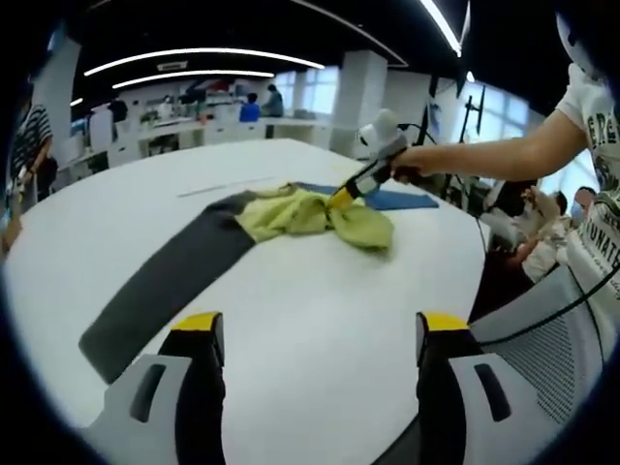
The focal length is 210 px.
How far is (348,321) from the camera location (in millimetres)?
216

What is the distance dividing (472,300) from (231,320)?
348 mm

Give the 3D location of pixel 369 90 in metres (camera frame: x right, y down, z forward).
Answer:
(1.057, -2.840, 3.430)

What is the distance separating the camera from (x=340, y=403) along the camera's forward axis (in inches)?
5.24

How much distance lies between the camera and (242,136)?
215.3 cm

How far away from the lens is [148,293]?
0.190 metres

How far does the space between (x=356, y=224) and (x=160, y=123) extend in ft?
17.400

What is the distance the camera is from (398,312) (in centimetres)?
22.9

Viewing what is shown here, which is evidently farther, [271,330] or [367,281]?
[367,281]

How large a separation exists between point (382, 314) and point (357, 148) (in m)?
4.220

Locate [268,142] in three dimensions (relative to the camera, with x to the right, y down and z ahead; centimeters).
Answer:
(-27.0, -47.2, 103.6)

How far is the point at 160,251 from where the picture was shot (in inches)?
10.12

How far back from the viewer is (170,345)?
6.4 centimetres

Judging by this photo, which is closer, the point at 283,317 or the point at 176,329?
the point at 176,329

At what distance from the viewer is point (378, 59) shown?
3126mm

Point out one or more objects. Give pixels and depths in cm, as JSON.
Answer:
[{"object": "dark grey strip", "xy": [165, 286], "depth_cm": 20.7}]

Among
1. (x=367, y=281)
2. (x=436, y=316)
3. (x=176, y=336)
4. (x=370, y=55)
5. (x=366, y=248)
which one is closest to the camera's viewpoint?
(x=176, y=336)

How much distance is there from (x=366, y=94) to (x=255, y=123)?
8.486ft
